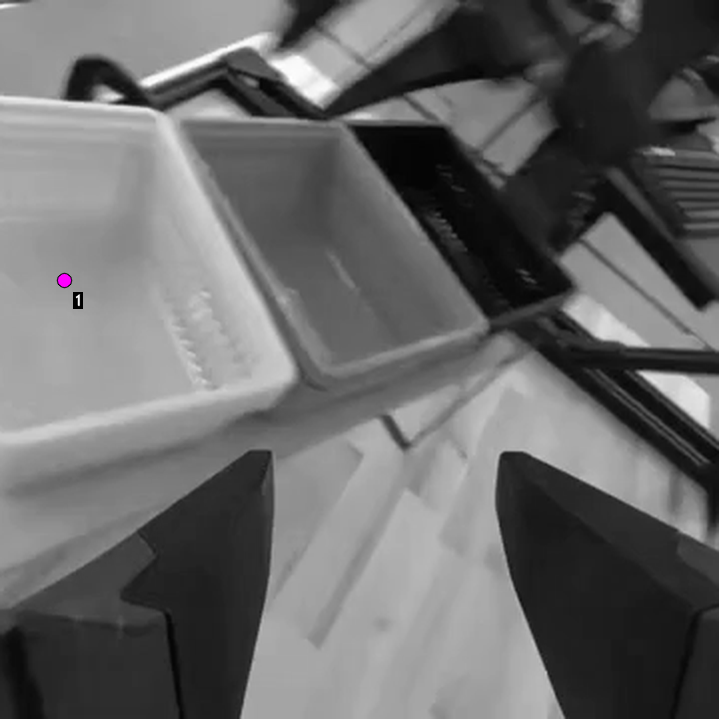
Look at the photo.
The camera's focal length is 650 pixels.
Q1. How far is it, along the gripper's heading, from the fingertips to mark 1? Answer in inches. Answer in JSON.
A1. {"answer_in": 8.2}

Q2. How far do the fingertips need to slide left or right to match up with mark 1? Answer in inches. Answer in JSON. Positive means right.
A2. {"right_in": -5.4}

